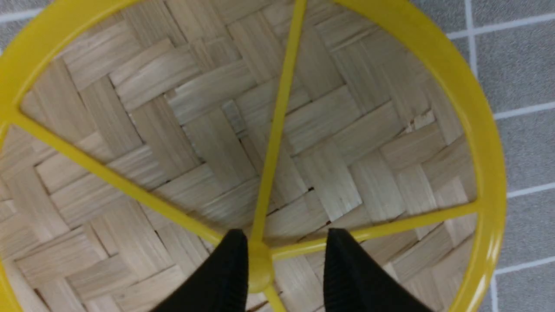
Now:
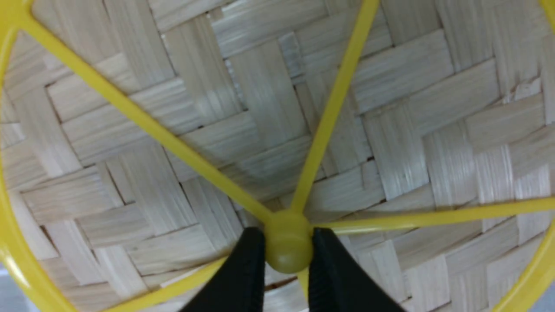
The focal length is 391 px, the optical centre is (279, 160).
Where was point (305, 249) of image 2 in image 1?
moved
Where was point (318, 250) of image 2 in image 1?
on the gripper
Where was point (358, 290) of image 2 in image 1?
on the gripper
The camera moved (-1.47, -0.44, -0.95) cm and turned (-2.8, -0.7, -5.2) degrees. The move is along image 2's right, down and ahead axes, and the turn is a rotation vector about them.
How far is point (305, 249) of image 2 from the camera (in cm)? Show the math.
Same point in image 1: it moved, so can't triangulate
Estimated depth ≈ 10.9 cm
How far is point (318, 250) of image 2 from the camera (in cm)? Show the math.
Same point in image 1: it moves with the camera, so can't triangulate
Estimated depth ≈ 10.3 cm
